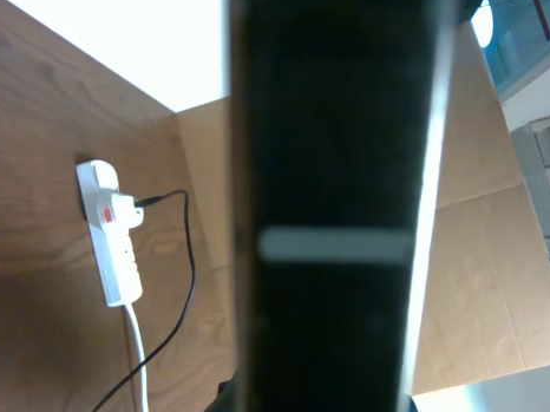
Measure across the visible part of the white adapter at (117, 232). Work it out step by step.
Actual size ≈ 20.4 cm
Edges: (101, 161), (134, 300)
Size in the image = √((134 - 101)² + (300 - 161)²) = 143 px
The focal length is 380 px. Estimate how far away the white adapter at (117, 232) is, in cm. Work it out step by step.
Distance from the camera = focal length × actual size / size in the image = 380 × 20.4 / 143 = 54.2 cm
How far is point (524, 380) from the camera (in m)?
2.93
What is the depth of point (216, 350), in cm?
86.1
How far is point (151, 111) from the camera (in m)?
0.85
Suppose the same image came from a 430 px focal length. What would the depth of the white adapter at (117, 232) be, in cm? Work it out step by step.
Distance from the camera = focal length × actual size / size in the image = 430 × 20.4 / 143 = 61.3 cm
